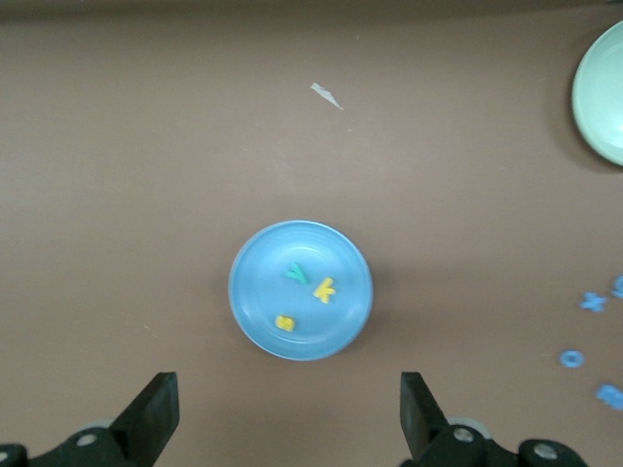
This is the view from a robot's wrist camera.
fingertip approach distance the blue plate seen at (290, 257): 0.38 meters
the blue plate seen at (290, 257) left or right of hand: left
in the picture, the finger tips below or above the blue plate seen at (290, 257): below
